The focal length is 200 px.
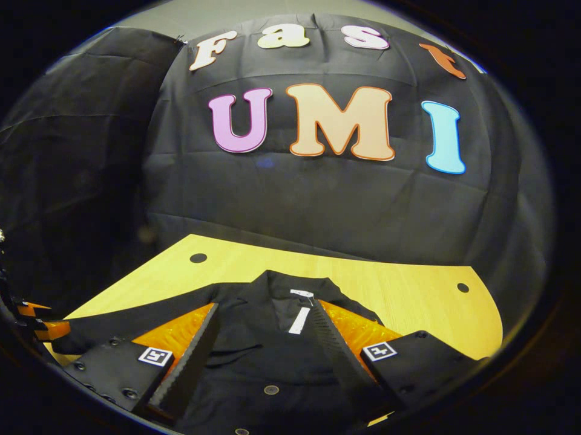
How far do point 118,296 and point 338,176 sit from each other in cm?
78.8

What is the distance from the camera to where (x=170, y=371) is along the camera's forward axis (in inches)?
1.85

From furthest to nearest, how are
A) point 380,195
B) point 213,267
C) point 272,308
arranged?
point 380,195
point 213,267
point 272,308

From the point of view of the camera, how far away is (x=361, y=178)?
0.660 meters

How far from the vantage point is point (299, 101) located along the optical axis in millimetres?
618

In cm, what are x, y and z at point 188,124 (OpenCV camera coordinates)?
(-47.4, -54.6, 79.7)

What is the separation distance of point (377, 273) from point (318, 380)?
1.321 feet

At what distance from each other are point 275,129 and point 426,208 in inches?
25.05

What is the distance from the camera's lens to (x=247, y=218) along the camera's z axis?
0.847 m

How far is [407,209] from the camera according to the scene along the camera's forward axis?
0.622 metres

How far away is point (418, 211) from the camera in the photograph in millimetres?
607

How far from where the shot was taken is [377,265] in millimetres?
578

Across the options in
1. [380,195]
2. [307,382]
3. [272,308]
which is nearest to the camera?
[307,382]

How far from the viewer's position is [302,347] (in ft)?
0.897

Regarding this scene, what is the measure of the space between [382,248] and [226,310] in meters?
0.593

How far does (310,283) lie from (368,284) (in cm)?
16.6

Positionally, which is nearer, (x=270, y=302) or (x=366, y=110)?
(x=270, y=302)

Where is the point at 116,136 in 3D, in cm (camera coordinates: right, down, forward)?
(-79.5, -48.4, 60.2)

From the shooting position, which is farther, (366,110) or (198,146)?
(198,146)

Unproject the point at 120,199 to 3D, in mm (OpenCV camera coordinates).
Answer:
(-893, -146, 780)

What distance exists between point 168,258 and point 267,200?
0.451 metres

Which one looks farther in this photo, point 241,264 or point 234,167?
point 234,167

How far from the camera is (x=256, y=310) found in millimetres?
353
